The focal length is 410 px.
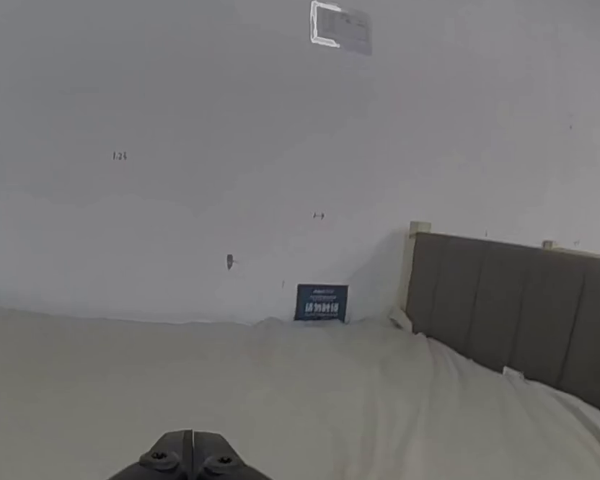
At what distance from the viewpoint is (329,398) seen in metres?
0.709

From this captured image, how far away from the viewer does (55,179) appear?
0.993 m

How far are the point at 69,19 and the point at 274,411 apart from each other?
1172 mm

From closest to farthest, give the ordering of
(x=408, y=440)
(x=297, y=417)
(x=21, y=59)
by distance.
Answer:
(x=408, y=440) < (x=297, y=417) < (x=21, y=59)

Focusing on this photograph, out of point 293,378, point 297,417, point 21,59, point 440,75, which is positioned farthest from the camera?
point 440,75

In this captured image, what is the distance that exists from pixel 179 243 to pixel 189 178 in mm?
190

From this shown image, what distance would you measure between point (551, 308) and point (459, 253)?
1.158 feet

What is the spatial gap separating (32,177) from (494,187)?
1.652 m

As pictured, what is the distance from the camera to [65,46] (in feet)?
3.178

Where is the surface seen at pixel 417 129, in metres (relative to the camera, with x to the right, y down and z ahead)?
(0.429, -0.386, 1.417)

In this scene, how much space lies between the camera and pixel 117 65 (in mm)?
1032

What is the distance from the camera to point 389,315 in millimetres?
1375

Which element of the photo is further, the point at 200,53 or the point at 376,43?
the point at 376,43

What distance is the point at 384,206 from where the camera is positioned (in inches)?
54.52

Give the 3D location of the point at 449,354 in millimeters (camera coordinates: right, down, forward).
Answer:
(389, 278, 988)

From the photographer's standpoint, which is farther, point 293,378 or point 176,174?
point 176,174

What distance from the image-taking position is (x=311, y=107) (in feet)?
4.148

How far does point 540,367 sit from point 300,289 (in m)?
0.741

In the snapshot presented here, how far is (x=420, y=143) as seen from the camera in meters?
1.425

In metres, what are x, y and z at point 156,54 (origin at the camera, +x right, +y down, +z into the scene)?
(-0.394, -0.552, 1.072)

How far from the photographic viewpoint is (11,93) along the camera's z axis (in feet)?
3.018

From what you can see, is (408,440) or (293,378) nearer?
(408,440)

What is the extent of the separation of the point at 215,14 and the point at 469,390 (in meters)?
1.201
